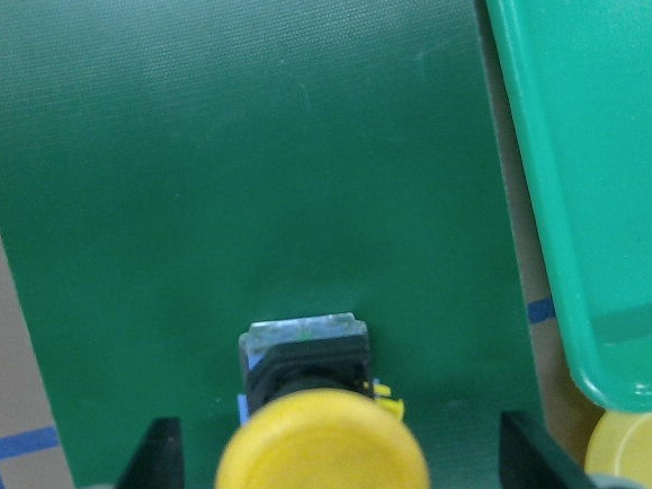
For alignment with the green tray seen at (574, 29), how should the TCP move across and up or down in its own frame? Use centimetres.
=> Right: 10.2 cm, up: 13.6 cm.
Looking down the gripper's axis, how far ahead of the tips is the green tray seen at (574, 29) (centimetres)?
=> 7.0 cm.
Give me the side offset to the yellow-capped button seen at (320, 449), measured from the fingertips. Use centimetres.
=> Left: 0.7 cm.
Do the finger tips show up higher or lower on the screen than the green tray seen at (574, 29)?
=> Lower.
